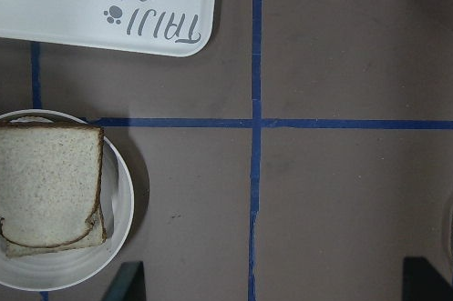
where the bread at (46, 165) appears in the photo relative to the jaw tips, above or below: above
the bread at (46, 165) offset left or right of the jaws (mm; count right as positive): -215
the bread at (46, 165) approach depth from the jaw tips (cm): 28.1
